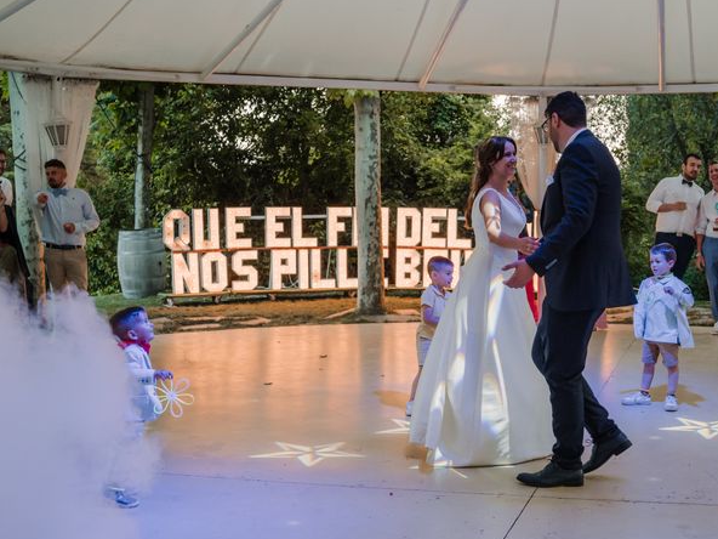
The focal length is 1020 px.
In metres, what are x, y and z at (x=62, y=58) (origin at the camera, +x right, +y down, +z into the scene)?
(-2.18, -1.55, 7.54)

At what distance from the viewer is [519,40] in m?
8.77

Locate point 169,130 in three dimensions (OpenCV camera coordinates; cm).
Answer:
(-368, -269, 1985)

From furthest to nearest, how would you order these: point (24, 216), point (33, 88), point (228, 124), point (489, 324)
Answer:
point (228, 124)
point (24, 216)
point (33, 88)
point (489, 324)

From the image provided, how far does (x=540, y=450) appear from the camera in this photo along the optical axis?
613 centimetres

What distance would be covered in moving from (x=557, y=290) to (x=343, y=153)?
1456 cm

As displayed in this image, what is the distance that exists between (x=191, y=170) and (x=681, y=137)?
9.09 metres

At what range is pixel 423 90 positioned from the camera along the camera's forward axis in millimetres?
9372

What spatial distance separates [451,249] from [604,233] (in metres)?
10.7

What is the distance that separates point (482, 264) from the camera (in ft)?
20.0

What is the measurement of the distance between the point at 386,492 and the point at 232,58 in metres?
4.15

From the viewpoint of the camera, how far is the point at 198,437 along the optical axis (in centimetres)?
676

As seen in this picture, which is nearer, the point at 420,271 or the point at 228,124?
the point at 420,271

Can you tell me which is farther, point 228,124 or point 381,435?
point 228,124

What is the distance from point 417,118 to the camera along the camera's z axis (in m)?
21.1

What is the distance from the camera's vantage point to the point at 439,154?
20448 millimetres

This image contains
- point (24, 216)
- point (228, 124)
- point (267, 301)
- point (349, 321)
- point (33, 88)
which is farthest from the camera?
point (228, 124)

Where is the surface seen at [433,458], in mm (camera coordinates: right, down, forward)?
(439, 1109, 6012)

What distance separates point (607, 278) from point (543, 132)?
4.97m

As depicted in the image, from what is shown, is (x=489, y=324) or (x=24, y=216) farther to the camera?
(x=24, y=216)

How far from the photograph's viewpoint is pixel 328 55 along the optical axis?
8488mm

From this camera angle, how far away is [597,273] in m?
5.29

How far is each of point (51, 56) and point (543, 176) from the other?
208 inches
